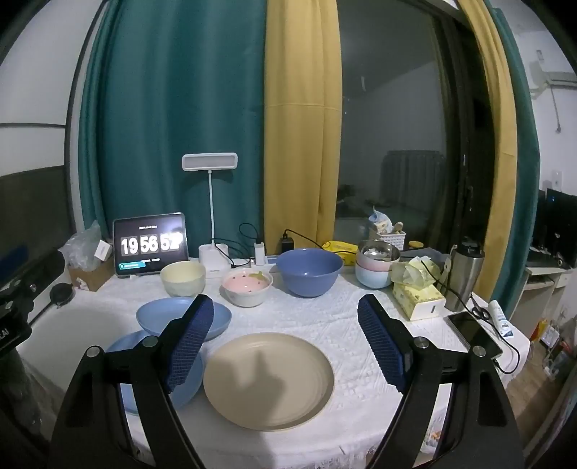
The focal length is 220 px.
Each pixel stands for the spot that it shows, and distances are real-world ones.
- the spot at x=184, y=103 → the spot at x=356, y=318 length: 30 in
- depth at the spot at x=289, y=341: 14 in
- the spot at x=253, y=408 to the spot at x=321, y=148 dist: 25 in
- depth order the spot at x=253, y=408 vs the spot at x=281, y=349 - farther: the spot at x=281, y=349
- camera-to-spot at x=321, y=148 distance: 24 in
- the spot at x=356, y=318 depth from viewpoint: 18 in
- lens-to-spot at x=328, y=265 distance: 23 in
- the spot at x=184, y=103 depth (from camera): 22 in
